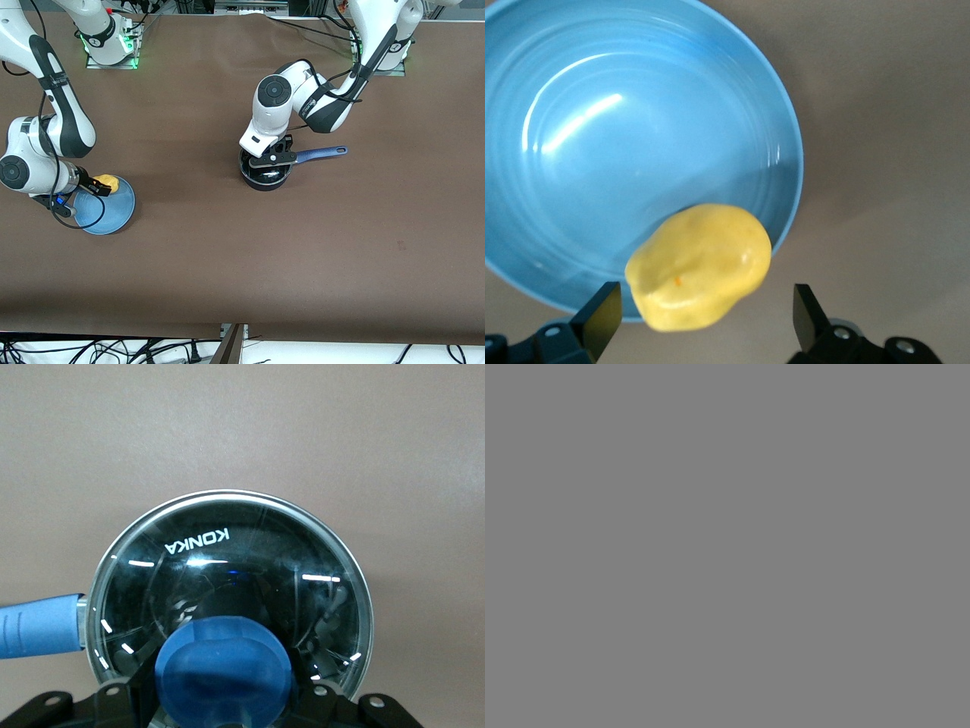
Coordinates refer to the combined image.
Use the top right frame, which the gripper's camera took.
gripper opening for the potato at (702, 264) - 8.9 cm
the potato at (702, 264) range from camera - 16.1 cm
